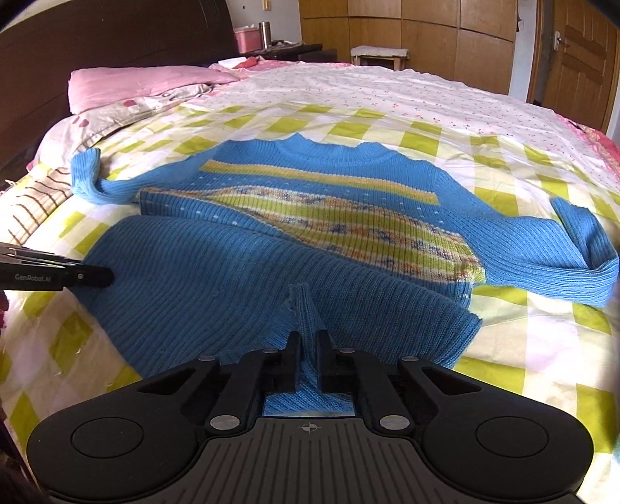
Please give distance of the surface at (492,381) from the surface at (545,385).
About 4.9 centimetres.
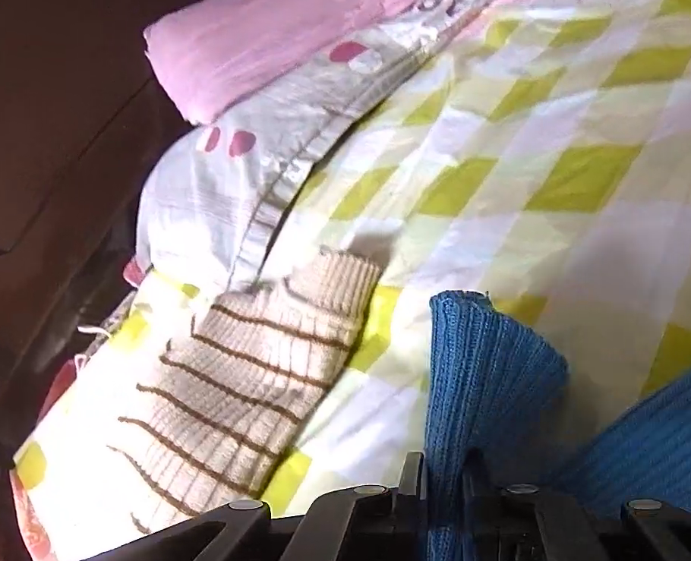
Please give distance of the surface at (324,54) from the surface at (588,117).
About 39.0 centimetres.
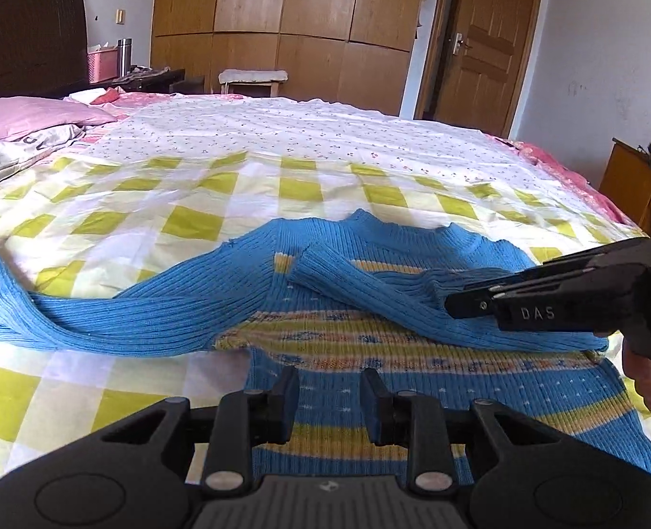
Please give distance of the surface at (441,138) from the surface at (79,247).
About 92.9 centimetres.
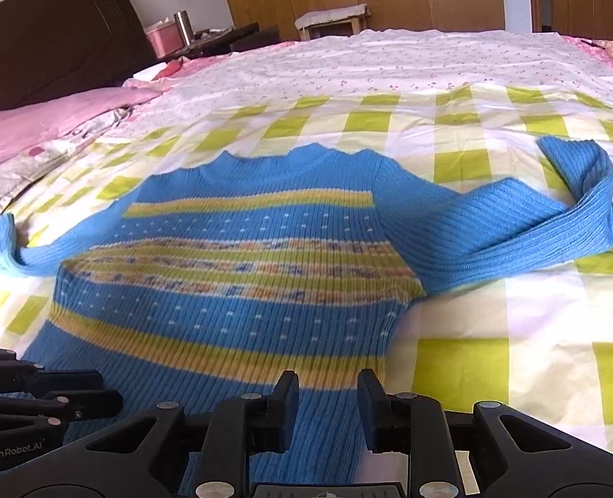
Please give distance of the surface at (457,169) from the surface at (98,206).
About 47.0 centimetres.
